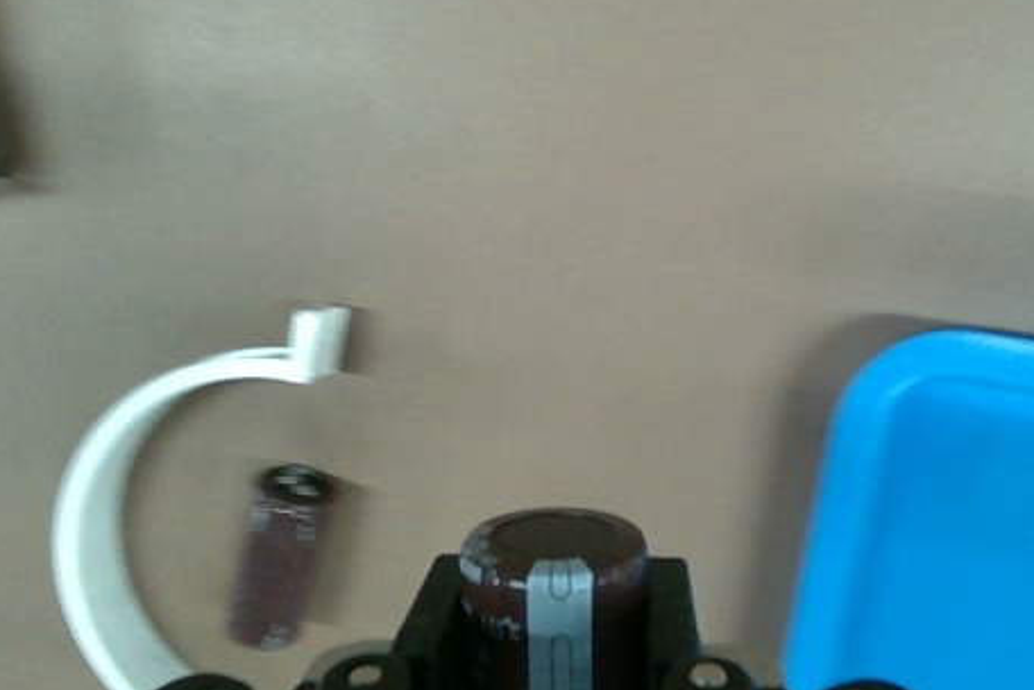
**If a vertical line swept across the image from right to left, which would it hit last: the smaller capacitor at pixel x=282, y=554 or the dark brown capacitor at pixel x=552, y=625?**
the smaller capacitor

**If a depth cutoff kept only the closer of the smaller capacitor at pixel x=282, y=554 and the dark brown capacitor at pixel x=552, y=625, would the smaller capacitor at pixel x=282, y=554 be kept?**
no

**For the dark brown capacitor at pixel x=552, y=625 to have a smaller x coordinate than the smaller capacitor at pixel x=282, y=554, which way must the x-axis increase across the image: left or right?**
left

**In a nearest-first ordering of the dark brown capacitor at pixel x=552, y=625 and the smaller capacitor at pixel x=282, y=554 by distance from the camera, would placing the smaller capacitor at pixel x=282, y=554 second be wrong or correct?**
correct

